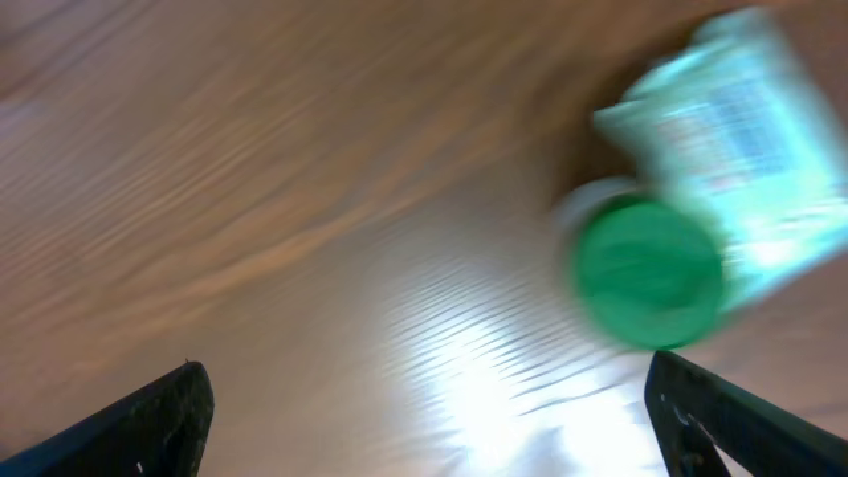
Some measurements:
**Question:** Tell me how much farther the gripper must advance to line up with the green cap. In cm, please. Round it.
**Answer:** 9cm.

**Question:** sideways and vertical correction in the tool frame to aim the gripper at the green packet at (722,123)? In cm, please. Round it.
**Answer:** 16cm to the right; 3cm up.

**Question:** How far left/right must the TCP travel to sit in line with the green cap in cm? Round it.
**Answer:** 10cm to the right.

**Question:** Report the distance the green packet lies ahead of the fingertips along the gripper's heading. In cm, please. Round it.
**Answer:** 16cm.

